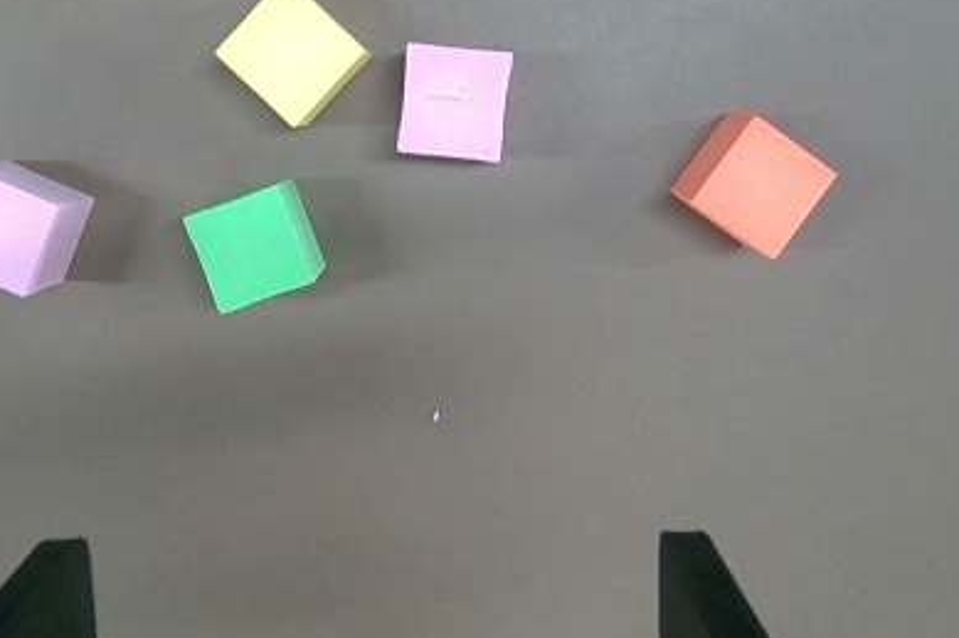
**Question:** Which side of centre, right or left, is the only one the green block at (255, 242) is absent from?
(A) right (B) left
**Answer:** (A)

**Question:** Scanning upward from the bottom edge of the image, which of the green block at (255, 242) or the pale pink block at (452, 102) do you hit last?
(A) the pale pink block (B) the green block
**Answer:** (A)

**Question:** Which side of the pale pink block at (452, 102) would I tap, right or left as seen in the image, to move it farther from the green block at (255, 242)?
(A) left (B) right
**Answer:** (A)

